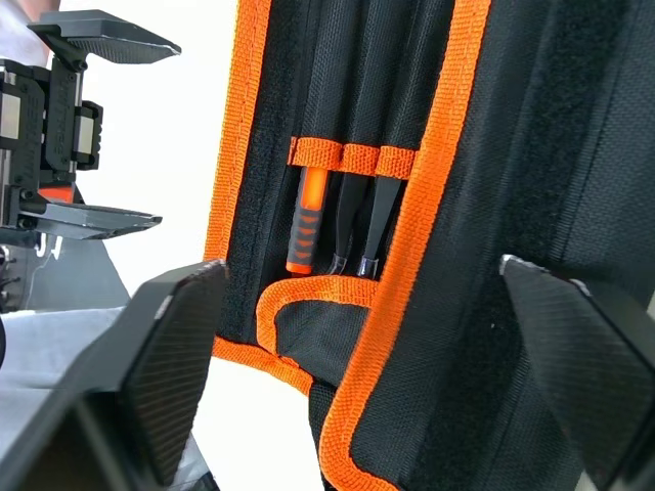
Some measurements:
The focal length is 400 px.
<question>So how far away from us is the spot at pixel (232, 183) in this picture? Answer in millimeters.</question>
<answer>155 mm</answer>
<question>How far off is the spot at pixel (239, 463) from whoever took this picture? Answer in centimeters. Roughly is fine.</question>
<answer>20 cm</answer>
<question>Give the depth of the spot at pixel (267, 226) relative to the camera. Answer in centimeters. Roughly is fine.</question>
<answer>16 cm</answer>
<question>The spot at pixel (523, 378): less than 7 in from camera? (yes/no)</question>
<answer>yes</answer>
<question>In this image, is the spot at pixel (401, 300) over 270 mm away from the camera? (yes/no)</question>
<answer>no</answer>
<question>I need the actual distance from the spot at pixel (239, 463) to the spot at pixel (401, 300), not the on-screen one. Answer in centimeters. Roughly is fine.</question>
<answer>15 cm</answer>
